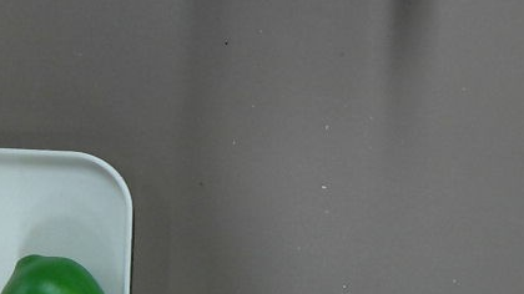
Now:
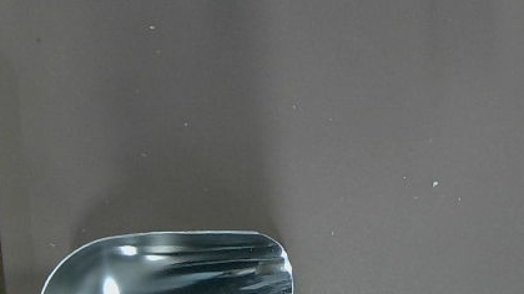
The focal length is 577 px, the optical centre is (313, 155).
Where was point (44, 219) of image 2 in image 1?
out of view
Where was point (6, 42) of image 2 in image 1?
[166, 183]
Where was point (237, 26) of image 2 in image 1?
[410, 197]
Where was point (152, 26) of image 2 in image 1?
[325, 186]
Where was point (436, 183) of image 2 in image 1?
out of view
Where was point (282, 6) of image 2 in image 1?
[457, 184]
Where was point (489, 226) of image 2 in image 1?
out of view
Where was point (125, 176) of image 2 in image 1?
out of view
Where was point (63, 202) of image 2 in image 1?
out of view
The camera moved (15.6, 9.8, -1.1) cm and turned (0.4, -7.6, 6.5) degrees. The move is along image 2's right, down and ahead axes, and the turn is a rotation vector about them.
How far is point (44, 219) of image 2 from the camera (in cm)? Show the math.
Same point in image 1: out of view, so can't triangulate
Depth by eye ≈ 37.3 cm
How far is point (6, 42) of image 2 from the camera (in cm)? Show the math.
Same point in image 1: (166, 183)
Lens distortion: small
With the camera's turn undone = (166, 183) rotated by (-0.4, 7.6, -6.5) degrees = (249, 198)
Disparity in x = 249 - 6 = 243 px
Pixels from centre = 249 - 313 = -64 px
Depth = (focal length × move right - pixels from centre × move ahead) / disparity = (577 × 15.6 - (-64) × (-1.1)) / 243 = (9001.2 - 70.4) / 243 = 8930.8 / 243 = 36.8 cm
